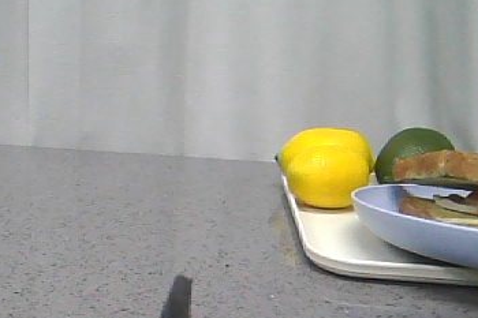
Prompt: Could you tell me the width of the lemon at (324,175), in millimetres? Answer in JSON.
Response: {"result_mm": 68}

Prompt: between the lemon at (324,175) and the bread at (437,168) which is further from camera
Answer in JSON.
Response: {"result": "lemon"}

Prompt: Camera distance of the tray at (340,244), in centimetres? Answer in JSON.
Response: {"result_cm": 51.0}

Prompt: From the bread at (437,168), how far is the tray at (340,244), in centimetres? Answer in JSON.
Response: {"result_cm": 9.3}

